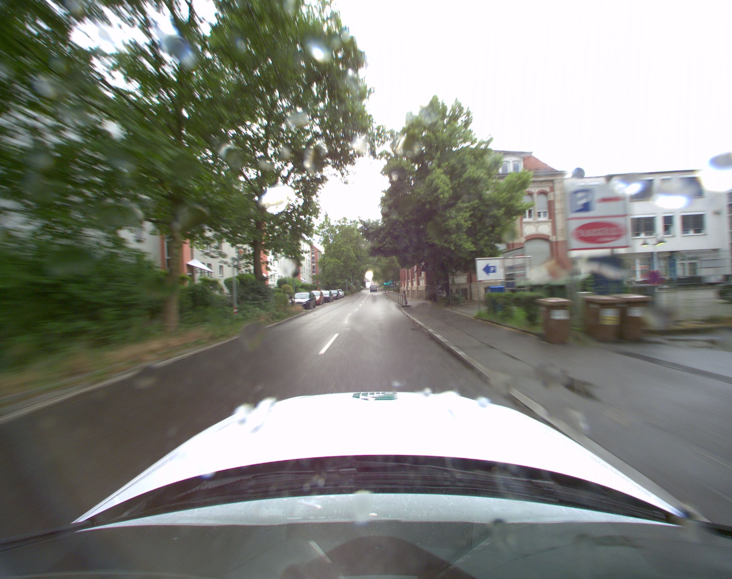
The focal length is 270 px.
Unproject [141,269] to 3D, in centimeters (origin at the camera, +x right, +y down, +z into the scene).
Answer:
(-618, -48, 738)

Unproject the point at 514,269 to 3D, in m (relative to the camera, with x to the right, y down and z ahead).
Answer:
(5.33, -0.68, 10.18)

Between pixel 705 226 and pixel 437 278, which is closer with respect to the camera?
pixel 437 278

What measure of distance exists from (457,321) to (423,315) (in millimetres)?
3395

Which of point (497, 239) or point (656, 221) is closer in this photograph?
point (497, 239)

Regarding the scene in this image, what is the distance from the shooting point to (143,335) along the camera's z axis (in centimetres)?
770

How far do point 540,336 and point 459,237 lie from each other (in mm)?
8955

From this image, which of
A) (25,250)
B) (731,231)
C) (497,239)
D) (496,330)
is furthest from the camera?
(731,231)

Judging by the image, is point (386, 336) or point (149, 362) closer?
point (149, 362)

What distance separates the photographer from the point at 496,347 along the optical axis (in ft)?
21.6

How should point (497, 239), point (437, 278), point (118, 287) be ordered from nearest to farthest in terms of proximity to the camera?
point (118, 287) → point (497, 239) → point (437, 278)

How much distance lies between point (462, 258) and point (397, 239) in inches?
171

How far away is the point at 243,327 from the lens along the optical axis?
34.6 feet

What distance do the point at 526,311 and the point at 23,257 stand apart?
1172 centimetres

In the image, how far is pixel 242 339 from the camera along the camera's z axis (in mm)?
9255

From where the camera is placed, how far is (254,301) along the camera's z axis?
48.1 feet

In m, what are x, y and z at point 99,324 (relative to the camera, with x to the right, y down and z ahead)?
(-6.46, 0.85, 6.52)

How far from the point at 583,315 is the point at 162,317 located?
1210cm

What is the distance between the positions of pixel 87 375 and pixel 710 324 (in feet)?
45.6

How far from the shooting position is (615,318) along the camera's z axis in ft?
21.5

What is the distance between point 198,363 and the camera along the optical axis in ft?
20.3

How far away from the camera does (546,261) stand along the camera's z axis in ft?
76.9

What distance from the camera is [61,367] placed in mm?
5232
